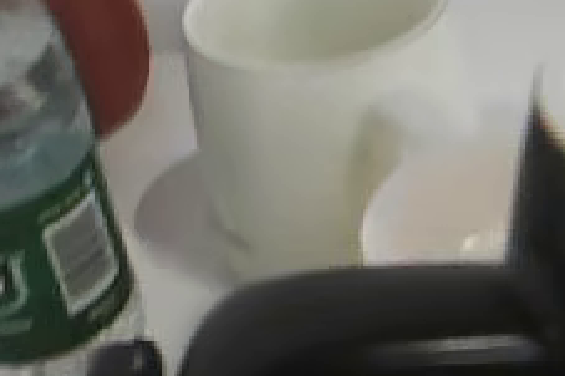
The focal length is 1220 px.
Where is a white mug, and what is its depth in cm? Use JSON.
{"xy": [327, 93], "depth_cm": 34.2}
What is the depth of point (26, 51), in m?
0.317
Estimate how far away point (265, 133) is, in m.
0.355
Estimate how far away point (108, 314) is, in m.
0.353
